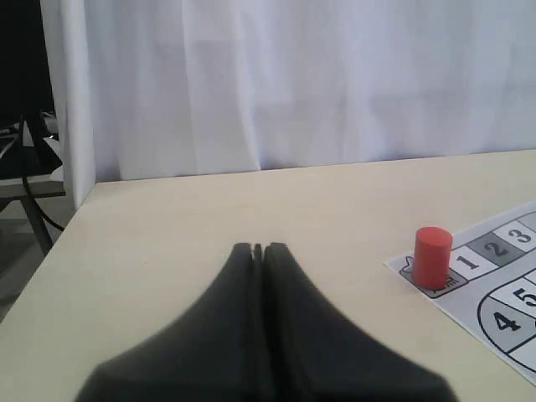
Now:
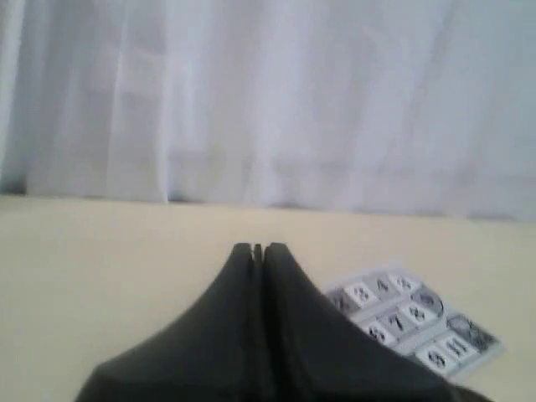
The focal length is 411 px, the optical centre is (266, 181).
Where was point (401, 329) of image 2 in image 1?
out of view
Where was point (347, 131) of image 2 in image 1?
[457, 48]
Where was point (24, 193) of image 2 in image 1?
[119, 178]
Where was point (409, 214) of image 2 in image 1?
out of view
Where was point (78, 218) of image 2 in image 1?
[171, 192]
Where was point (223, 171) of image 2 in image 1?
[314, 122]
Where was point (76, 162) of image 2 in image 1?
[161, 135]
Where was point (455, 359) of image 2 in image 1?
out of view
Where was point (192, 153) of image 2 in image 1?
[277, 107]
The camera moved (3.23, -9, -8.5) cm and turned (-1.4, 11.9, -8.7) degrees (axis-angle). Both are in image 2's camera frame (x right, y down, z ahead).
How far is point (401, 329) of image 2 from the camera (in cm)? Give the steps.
In image 1: out of view, so can't triangulate
Depth by eye ≈ 58.1 cm
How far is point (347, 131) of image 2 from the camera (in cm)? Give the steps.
In image 1: (457, 48)
Lens distortion: small
With the camera's turn undone = (457, 48) rotated by (1.4, -11.9, 8.7) degrees = (379, 69)
Parallax in y = 69 - 131 = -62 px
Pixels from centre = 69 - 181 = -112 px
Depth = (focal length × move down - pixels from centre × move ahead) / parallax = (411 × (-9) - (-112) × (-8.5)) / (-62) = (-3699 - 952) / (-62) = -4651 / (-62) = 75.0 cm
